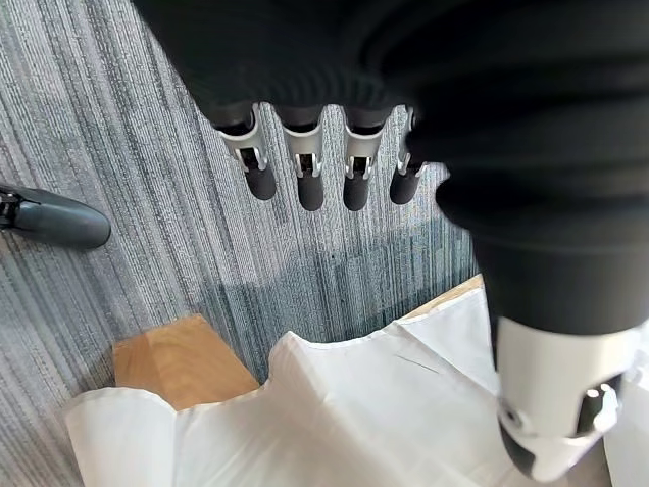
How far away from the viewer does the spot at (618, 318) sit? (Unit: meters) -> I'd say 0.054m.
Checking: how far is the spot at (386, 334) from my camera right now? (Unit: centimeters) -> Its depth is about 42.8cm.
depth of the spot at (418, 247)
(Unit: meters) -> It's roughly 0.887m from the lens.
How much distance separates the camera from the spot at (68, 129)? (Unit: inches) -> It's about 17.1in away.
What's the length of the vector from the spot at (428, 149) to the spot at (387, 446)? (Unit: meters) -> Estimated: 0.291m.
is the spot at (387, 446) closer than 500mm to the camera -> yes
